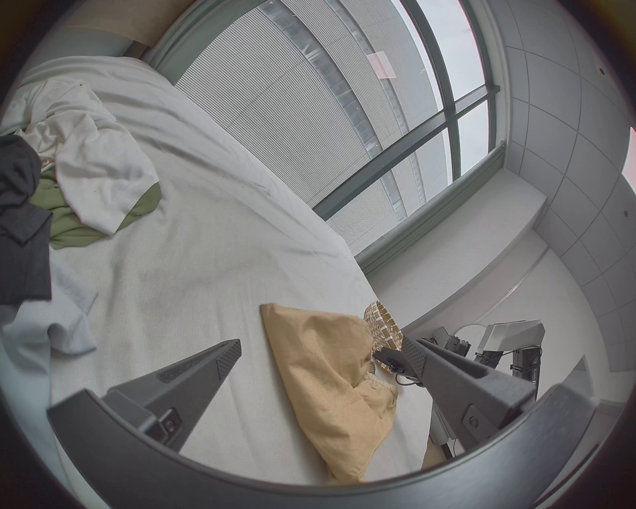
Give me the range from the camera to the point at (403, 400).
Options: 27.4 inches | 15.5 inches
15.5 inches
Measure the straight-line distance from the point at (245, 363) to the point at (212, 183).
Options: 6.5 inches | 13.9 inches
13.9 inches
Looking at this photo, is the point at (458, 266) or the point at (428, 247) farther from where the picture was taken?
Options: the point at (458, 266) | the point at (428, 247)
the point at (428, 247)
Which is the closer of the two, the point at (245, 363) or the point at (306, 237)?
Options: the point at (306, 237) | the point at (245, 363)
the point at (245, 363)
